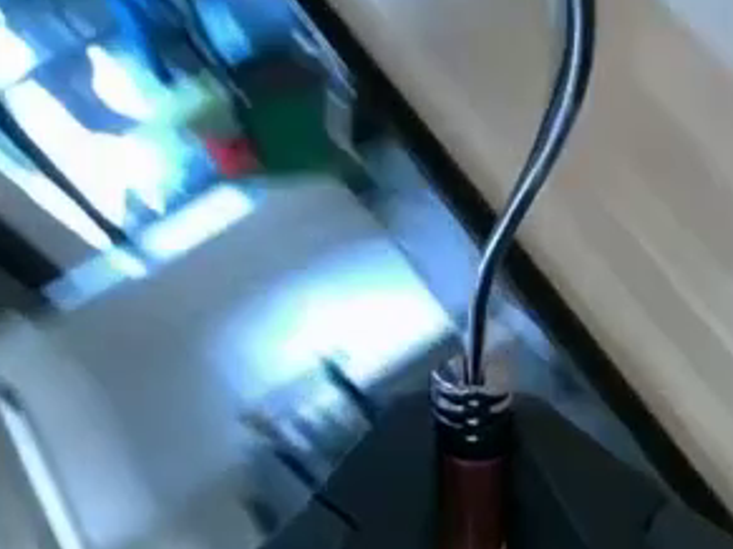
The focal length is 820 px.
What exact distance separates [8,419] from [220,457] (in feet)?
3.76

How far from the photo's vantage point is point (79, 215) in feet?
14.51

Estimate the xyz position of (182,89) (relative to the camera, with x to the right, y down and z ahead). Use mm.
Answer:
(-622, -628, 2799)

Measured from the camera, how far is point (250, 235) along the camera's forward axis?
4.36 m

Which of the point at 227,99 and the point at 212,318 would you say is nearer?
the point at 227,99

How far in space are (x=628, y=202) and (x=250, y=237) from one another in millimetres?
4050

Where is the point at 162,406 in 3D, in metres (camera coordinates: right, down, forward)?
(-1.010, 0.658, 4.078)

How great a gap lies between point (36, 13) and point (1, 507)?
235.9cm

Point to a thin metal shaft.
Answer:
(552, 104)

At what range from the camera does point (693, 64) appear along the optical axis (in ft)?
0.88

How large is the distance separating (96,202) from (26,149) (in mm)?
434

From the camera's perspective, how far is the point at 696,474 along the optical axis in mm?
476

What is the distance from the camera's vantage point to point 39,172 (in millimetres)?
4222

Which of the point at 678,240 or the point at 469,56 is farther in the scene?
the point at 469,56

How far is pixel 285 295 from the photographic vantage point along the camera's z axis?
4170 millimetres

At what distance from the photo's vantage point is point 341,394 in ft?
11.12

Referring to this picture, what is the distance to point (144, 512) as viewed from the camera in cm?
388.4

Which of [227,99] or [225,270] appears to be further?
[225,270]
